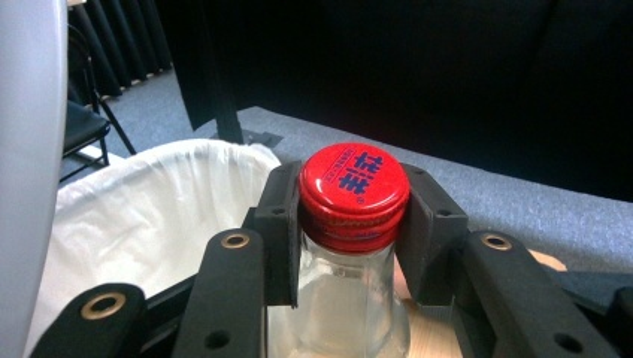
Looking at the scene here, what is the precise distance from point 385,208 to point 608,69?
1250mm

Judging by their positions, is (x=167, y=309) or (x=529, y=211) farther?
(x=529, y=211)

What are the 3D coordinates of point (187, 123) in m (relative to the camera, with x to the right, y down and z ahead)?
(-0.748, -0.327, 1.872)

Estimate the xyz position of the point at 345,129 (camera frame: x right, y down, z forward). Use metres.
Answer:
(0.133, -0.231, 1.490)

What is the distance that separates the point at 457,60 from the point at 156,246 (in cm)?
111.2

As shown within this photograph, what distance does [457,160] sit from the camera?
4.432ft

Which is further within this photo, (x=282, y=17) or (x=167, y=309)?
(x=282, y=17)

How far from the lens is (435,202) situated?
0.08 metres

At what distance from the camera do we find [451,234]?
3.08 inches

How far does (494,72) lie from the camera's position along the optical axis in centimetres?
107.4

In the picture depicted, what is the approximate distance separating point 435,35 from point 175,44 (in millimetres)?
961

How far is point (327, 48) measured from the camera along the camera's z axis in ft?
4.18

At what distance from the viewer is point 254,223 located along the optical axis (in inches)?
3.11

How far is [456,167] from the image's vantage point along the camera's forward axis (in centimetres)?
140.4

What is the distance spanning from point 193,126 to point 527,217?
4.748 feet

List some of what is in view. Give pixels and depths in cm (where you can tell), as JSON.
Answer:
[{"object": "clear glass bottle", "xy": [351, 297]}, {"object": "white bag", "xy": [163, 208], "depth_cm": 32.0}, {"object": "red cap", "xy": [354, 182], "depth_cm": 9.1}]

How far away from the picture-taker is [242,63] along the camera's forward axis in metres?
1.47

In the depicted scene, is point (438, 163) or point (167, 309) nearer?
point (167, 309)
